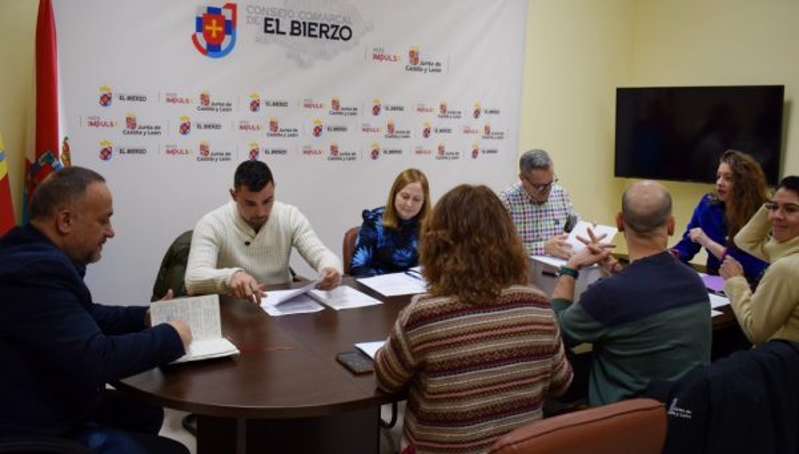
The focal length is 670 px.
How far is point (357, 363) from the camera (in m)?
1.99
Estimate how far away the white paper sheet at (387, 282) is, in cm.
296.1
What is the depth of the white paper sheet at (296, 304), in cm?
256.4
